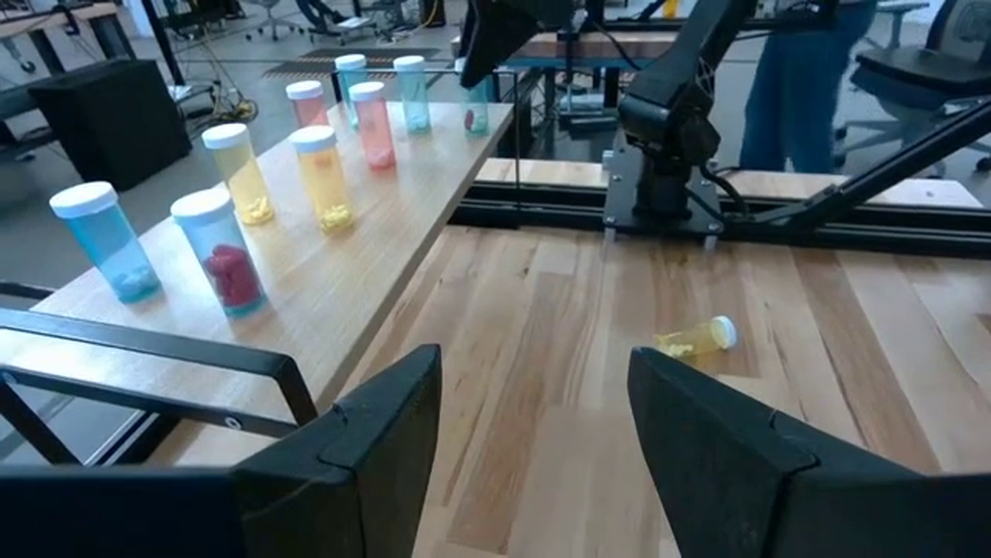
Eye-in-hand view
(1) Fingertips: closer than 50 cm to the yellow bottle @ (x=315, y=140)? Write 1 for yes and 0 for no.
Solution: 1
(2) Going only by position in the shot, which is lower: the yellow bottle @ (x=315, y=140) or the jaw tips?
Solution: In the shot, the jaw tips appear lower than the yellow bottle @ (x=315, y=140).
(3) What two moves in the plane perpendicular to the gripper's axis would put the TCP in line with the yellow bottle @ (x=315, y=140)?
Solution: The in-plane displacement from the gripper axis to the yellow bottle @ (x=315, y=140) amounts to 4.6 in to the left and 1.3 in up.
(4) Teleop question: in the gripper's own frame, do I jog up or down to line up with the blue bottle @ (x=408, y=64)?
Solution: For pointing at the blue bottle @ (x=408, y=64), the required vertical shift in the gripper's frame is up.
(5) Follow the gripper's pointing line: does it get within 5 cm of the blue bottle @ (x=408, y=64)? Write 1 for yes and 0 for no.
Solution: 0
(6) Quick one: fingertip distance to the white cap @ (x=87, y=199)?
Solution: The distance from the fingertips to the white cap @ (x=87, y=199) is 10.1 in.
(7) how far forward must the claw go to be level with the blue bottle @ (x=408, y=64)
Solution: Ignoring sideways offset, the blue bottle @ (x=408, y=64) is ahead of the fingertips along the approach axis by 14.0 in.
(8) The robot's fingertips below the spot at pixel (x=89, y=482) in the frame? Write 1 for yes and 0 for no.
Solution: 0.
